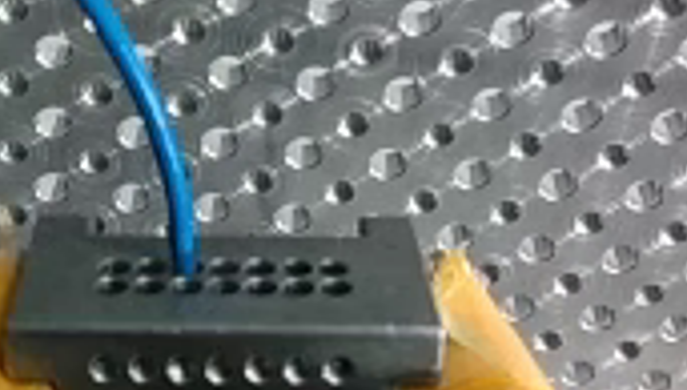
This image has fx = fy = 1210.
Pixel (572, 190) is at a depth of 0.294 meters.
Of the two, pixel (532, 178) and pixel (235, 275), the farther is pixel (532, 178).
The camera sees pixel (580, 239) at a depth of 0.304 meters.
Of pixel (488, 327) and pixel (210, 150), the shallower in depth is pixel (488, 327).
Pixel (496, 66) appears at a camera distance of 0.273 meters.
